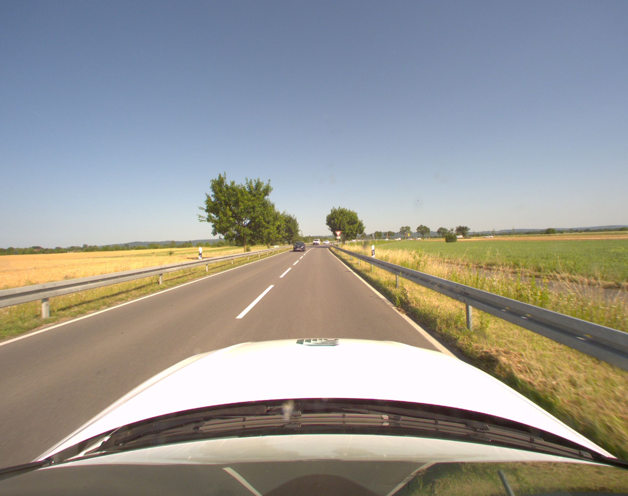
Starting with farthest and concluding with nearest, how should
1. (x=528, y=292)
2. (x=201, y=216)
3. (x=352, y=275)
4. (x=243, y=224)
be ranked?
(x=243, y=224), (x=201, y=216), (x=352, y=275), (x=528, y=292)

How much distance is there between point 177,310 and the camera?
19.5ft

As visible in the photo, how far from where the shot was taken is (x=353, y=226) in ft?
184

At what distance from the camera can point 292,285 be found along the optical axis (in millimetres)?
8937

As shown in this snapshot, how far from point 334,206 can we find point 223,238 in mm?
33652

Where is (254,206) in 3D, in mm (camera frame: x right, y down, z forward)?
(-7368, -5015, 31462)

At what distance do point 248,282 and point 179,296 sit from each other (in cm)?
288

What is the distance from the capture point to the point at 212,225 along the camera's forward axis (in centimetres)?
3431

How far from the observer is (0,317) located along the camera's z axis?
6.76 meters

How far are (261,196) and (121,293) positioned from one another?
23.6 metres

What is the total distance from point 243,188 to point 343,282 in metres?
23.9

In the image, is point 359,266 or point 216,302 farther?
point 359,266

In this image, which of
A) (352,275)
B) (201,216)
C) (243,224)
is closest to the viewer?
(352,275)

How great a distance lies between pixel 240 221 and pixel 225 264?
14.7 m

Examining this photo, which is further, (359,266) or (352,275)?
(359,266)

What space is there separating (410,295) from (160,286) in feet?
26.3

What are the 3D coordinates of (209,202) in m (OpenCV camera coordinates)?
(-11.85, -5.06, 29.12)

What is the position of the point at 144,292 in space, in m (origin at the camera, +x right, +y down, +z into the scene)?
(-5.20, 1.34, 7.96)

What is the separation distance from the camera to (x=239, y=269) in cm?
1427

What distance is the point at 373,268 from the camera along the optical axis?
1443 centimetres

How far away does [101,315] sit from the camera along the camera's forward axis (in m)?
5.72

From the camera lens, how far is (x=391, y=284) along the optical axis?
28.2 feet
